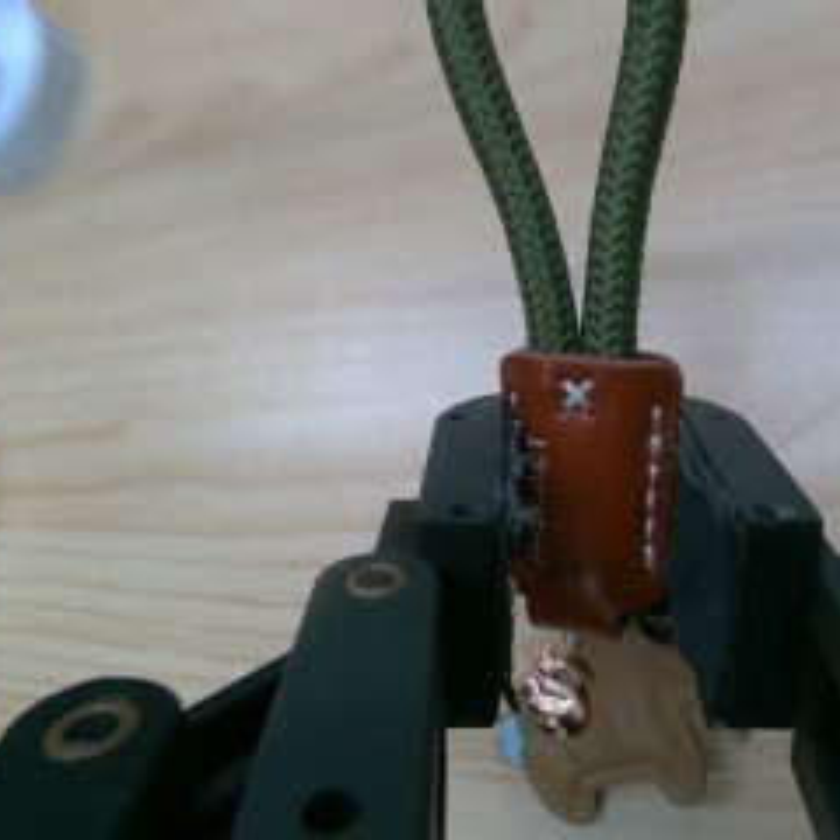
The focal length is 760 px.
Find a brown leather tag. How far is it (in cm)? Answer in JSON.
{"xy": [589, 407], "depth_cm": 9.2}
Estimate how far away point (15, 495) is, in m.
0.21
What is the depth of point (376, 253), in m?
0.19
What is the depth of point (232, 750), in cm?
6.5
